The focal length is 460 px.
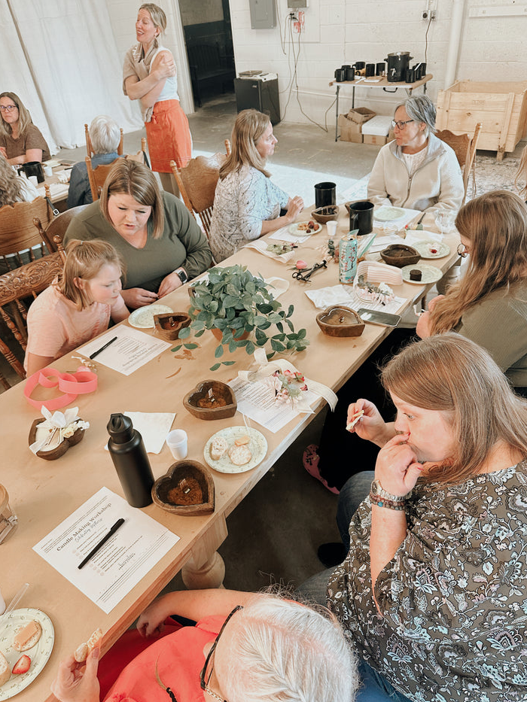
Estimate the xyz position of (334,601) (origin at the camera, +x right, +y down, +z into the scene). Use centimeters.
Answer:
(18, 62, 115)

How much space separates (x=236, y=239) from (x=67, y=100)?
5561 mm

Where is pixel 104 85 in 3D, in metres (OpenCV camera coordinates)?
(-2.37, -3.96, 6.93)

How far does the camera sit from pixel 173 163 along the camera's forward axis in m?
2.79

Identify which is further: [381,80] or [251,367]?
[381,80]

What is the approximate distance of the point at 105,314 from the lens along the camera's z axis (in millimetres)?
1875

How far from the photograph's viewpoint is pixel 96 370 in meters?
1.63

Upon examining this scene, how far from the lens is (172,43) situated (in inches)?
272

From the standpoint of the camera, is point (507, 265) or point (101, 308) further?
point (101, 308)

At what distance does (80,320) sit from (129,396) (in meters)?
0.46

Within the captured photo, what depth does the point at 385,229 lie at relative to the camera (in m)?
2.39

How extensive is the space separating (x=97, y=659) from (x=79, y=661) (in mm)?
33

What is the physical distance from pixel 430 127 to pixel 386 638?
2.63 m

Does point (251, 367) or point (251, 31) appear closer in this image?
point (251, 367)

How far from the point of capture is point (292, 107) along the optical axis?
6.84m

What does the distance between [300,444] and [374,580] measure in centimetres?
129

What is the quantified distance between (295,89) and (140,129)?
2.57 metres

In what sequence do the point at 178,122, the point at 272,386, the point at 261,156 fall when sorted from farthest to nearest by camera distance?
the point at 178,122, the point at 261,156, the point at 272,386

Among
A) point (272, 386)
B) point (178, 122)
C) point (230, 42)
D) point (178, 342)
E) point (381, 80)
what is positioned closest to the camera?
point (272, 386)

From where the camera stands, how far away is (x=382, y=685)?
1069 millimetres

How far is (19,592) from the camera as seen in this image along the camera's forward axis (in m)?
1.01

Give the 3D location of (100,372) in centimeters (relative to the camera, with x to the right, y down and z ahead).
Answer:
(-57, 7, 162)

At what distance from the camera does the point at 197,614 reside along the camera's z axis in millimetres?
1146
